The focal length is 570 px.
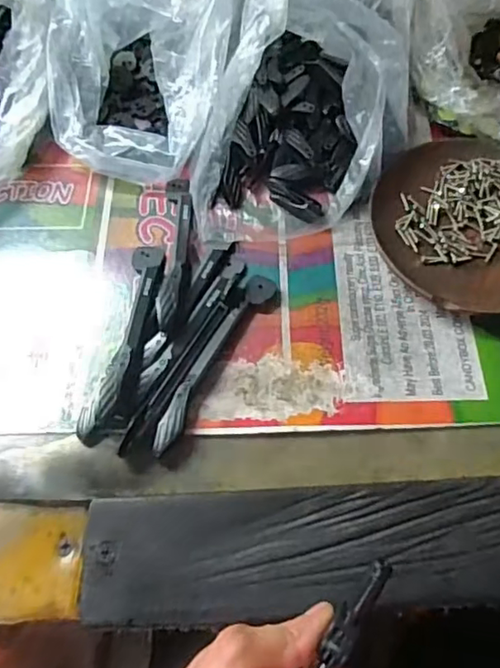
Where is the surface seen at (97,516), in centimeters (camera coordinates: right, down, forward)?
(-6.6, 7.9, 26.5)

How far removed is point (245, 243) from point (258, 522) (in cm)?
14.8

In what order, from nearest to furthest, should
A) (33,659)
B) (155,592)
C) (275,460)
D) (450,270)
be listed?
(155,592) → (275,460) → (450,270) → (33,659)

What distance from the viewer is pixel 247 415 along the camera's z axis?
0.944ft

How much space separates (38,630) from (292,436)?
317mm

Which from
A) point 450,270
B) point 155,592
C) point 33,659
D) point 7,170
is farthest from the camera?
point 33,659

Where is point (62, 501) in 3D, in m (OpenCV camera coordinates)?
(-0.085, 0.075, 0.274)

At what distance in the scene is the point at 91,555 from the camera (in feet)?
0.852

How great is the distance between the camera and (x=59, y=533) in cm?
27.0

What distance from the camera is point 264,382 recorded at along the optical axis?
295 mm

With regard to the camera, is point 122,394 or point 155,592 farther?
point 122,394

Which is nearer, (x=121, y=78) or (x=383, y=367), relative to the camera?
(x=383, y=367)

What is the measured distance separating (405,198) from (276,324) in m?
0.109

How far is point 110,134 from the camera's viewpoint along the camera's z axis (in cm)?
34.2

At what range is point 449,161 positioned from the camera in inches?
13.28

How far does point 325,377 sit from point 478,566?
0.107 m

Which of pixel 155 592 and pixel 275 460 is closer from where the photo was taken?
pixel 155 592

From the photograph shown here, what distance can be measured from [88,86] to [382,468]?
11.08 inches

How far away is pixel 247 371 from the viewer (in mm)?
297

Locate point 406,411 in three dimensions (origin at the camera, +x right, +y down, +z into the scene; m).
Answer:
(0.078, 0.038, 0.287)

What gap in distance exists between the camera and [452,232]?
1.052 ft

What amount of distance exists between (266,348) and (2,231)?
17.4cm

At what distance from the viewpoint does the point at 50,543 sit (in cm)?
26.8
